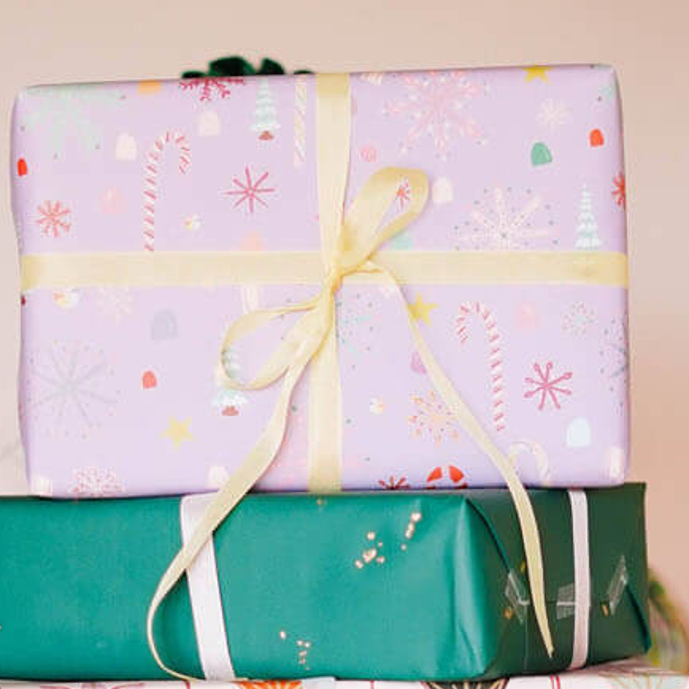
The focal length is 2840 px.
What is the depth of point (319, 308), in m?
1.238
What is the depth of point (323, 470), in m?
1.249
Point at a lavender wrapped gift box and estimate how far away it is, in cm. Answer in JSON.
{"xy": [331, 272], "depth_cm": 123.9}
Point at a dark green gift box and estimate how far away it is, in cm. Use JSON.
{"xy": [288, 583], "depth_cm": 122.4}
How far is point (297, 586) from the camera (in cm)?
122.3
